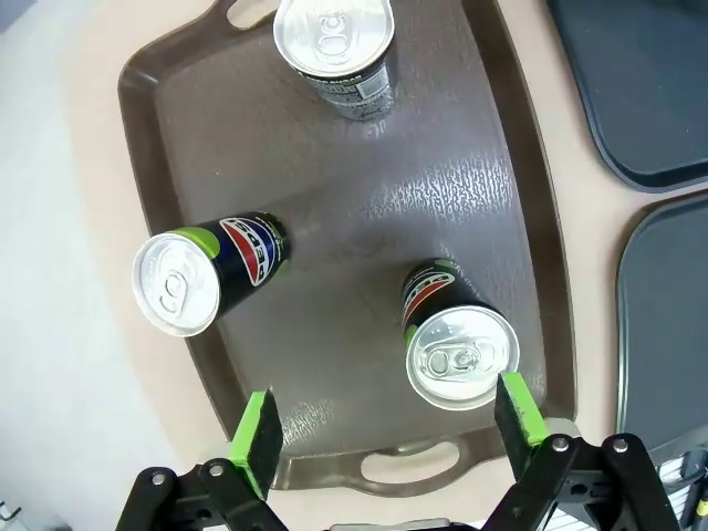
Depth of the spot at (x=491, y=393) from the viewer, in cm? 17.8
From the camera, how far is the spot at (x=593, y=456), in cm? 8.7
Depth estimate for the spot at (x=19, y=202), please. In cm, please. 30.6
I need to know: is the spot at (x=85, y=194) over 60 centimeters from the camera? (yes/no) no
